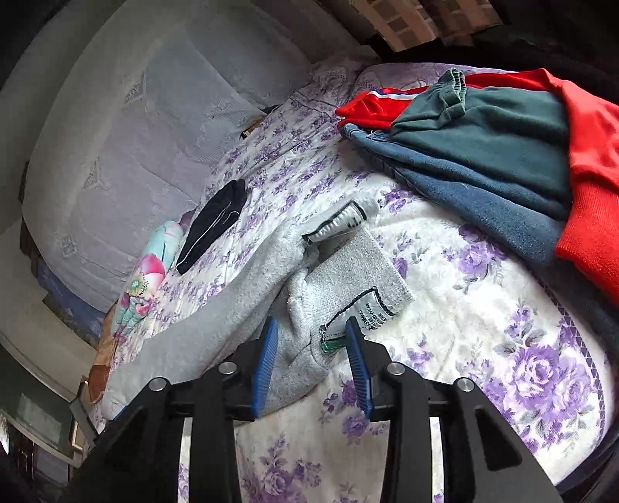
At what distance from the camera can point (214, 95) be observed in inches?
24.02

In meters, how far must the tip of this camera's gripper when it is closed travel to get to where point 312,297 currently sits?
0.031

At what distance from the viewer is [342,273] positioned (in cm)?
15.2

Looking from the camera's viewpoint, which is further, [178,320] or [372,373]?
[178,320]

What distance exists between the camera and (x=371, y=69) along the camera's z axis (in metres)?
0.466

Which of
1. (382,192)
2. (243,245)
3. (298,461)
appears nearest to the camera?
(298,461)

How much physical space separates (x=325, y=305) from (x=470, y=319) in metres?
0.088

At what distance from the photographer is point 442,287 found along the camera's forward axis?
122 millimetres

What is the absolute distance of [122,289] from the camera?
1.056 metres

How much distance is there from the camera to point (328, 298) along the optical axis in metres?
0.150

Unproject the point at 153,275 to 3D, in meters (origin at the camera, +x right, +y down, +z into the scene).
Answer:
(-0.547, 0.040, 0.691)

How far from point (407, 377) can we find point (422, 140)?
20.4 centimetres

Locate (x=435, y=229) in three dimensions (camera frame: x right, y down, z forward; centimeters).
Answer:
(8.6, -2.4, 14.8)

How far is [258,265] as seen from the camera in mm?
179

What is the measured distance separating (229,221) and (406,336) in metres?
0.523

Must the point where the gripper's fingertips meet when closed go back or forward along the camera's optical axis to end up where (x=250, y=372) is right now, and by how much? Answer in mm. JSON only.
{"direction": "back", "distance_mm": 51}

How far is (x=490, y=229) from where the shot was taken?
110 mm

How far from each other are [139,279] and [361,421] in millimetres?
812

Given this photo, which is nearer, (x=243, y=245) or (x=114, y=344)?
(x=243, y=245)

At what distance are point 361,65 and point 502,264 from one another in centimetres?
68.4

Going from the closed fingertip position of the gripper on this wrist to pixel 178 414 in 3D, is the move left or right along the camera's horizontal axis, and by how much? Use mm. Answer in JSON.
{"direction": "left", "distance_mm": 47}

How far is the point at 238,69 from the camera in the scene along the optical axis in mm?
570

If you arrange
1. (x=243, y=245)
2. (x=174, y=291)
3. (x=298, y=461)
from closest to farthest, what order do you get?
(x=298, y=461)
(x=243, y=245)
(x=174, y=291)

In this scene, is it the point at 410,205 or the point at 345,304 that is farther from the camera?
the point at 410,205

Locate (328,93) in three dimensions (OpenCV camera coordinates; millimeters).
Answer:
(48, -483, 549)

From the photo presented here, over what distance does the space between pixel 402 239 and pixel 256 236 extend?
26.6cm

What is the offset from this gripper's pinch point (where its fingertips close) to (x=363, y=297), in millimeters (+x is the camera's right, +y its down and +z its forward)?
(29, -17, 6)
